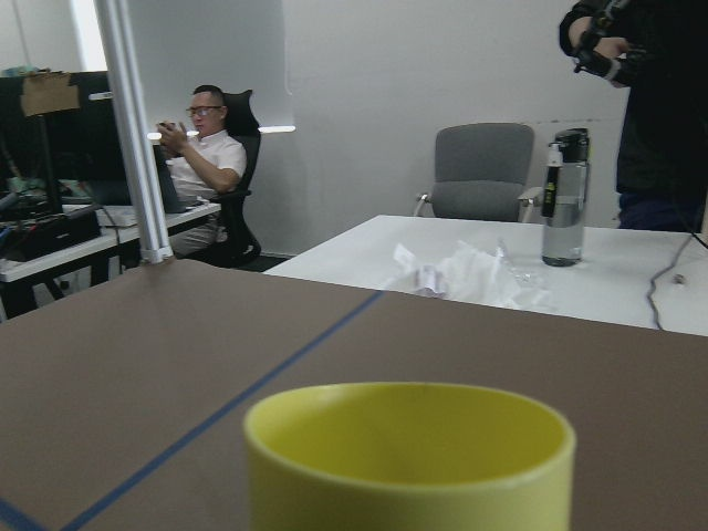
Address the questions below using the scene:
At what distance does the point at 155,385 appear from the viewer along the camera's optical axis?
0.473 meters

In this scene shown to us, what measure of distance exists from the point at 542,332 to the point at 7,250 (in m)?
1.215

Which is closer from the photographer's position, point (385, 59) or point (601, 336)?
point (601, 336)

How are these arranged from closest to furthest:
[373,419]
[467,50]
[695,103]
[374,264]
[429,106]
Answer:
[373,419] → [374,264] → [695,103] → [467,50] → [429,106]

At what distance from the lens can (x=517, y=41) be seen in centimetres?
204.2

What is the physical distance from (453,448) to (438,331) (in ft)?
1.278

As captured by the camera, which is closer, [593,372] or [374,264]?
[593,372]

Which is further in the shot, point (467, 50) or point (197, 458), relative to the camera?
point (467, 50)

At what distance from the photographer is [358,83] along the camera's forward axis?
7.810 feet

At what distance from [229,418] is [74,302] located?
414 mm

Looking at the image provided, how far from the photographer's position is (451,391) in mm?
141

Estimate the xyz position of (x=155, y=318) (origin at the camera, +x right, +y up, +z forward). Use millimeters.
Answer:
(-241, -60, 622)

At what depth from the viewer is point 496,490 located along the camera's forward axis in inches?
3.50

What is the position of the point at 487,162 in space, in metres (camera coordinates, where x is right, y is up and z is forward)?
(0.541, 0.434, 2.099)

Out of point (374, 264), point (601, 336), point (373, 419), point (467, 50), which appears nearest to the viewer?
point (373, 419)

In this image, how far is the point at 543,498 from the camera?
102mm

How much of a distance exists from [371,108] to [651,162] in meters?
1.454

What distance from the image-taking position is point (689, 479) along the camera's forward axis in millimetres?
306

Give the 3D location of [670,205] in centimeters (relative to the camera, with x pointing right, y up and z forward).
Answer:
(70.0, 14.0, 113.5)

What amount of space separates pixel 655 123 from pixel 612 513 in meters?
1.091

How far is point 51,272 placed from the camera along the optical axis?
1.217 metres

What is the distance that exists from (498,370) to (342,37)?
7.300 ft

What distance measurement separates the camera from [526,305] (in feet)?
2.433
